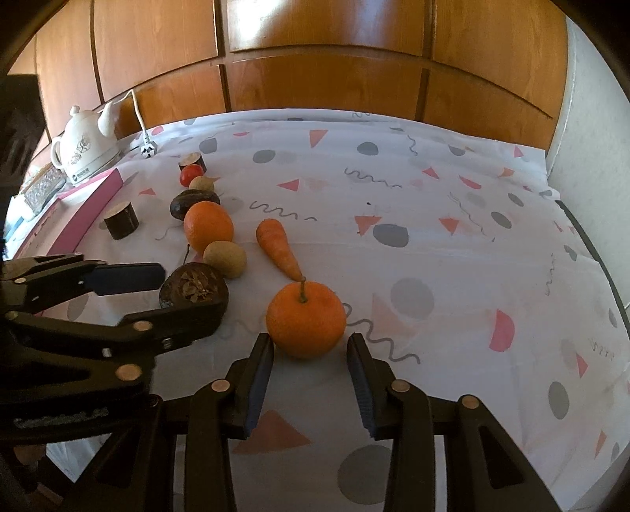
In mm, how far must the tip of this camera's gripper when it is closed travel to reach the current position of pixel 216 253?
81

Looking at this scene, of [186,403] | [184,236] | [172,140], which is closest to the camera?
[186,403]

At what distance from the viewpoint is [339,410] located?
0.336 ft

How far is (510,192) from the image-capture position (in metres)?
0.264

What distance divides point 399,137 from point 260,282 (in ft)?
0.920

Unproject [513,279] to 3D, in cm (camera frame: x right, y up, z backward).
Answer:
(18.0, -0.4, -15.6)

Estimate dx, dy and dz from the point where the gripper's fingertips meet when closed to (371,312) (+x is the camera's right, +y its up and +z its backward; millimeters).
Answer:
(36, 14, -13)

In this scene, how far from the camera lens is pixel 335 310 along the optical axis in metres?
0.108

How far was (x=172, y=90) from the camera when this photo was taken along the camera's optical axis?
35.1 cm

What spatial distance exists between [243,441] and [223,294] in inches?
3.22

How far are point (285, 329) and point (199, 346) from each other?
5.8cm

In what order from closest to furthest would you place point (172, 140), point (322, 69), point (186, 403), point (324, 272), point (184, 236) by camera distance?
point (186, 403) < point (324, 272) < point (184, 236) < point (322, 69) < point (172, 140)

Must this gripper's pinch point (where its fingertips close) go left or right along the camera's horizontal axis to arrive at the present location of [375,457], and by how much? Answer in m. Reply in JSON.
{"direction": "right", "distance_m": 0.030}

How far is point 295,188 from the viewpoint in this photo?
0.238 m

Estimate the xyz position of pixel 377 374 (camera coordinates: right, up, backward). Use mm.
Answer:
(25, -37, -82)

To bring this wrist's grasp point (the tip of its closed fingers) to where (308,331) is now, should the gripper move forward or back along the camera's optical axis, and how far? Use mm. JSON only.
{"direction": "back", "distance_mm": 27}

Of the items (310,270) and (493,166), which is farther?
(493,166)

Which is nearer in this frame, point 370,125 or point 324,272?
point 324,272

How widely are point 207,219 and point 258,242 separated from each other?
4.2 centimetres

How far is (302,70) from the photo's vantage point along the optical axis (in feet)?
1.098

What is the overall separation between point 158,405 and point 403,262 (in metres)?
0.169

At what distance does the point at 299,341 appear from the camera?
104 mm

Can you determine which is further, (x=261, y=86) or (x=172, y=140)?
(x=172, y=140)

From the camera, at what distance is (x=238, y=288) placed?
154 millimetres

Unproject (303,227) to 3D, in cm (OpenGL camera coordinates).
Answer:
(-0.5, 3.8, -19.6)

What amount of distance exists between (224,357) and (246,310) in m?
0.033

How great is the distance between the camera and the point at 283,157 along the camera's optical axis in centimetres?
28.5
